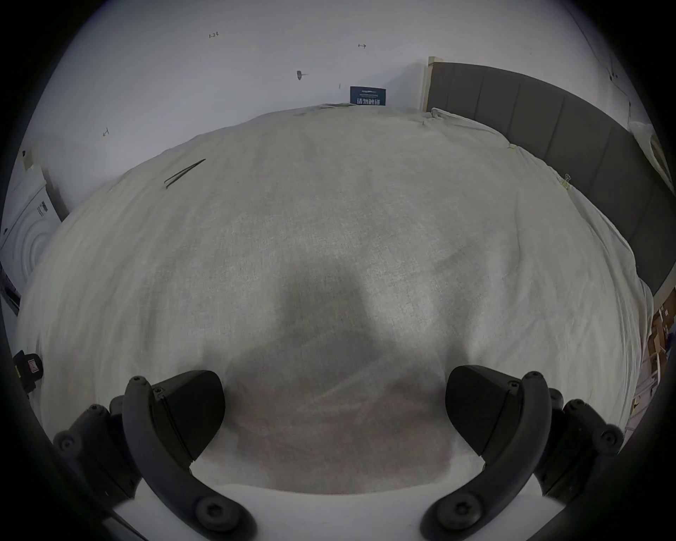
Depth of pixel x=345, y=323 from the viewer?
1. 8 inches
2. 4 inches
2
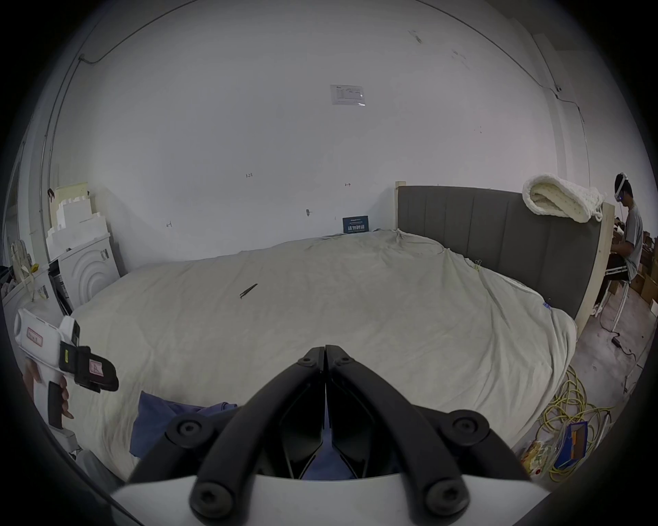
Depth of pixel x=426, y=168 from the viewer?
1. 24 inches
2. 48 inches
2
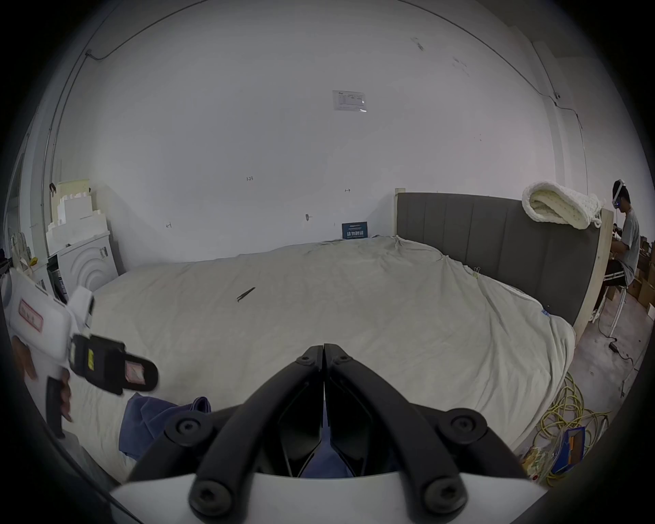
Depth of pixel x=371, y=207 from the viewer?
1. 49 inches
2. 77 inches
1
